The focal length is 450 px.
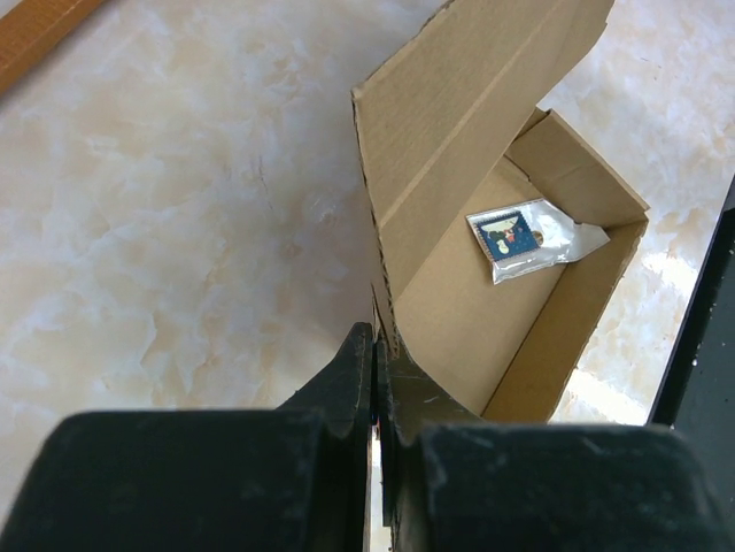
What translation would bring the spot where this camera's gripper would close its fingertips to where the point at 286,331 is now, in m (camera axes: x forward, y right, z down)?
(0.104, -0.050, 0.012)

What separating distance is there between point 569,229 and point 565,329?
8.0 cm

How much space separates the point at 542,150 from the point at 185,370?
249mm

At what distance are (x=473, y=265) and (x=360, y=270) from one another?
0.246 ft

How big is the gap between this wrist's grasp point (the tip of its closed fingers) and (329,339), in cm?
11.5

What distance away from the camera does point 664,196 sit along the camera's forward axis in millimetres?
352

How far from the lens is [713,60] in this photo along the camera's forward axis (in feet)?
1.282

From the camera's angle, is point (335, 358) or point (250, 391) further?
point (250, 391)

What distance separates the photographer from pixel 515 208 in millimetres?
304

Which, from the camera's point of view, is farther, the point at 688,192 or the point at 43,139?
the point at 688,192

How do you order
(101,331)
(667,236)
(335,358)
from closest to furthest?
(335,358)
(101,331)
(667,236)

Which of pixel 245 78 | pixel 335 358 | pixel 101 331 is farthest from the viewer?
pixel 245 78

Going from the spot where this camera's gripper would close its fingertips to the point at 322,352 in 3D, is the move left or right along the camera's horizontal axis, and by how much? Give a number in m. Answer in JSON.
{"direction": "left", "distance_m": 0.030}

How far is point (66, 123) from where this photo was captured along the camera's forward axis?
23.6cm

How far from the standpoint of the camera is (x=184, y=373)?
0.236 meters

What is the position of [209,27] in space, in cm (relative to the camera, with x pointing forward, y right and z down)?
(26.6, -9.8, -14.9)

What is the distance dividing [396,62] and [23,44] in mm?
221

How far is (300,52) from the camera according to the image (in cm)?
28.0

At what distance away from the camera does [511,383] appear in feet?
0.900

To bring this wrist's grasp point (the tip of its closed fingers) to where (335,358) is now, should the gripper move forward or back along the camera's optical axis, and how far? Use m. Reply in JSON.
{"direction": "back", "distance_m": 0.038}

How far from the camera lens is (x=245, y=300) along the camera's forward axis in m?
0.250

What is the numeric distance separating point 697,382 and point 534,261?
164 mm

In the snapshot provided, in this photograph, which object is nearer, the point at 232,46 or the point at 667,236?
the point at 232,46

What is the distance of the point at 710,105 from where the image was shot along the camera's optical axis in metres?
0.381

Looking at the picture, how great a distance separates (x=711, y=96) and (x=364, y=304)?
36.2 centimetres

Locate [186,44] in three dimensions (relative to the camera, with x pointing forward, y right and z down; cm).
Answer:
(26.0, -10.9, -13.6)

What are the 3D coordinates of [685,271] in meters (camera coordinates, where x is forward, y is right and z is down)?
(0.347, 0.243, -0.004)
